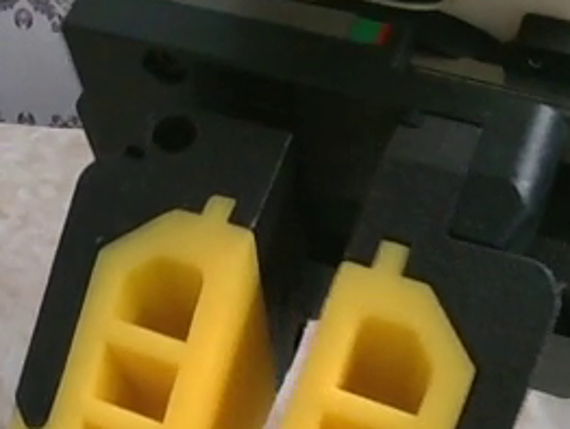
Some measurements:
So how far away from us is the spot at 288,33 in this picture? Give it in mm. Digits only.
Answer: 123
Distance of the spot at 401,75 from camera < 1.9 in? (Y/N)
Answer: N
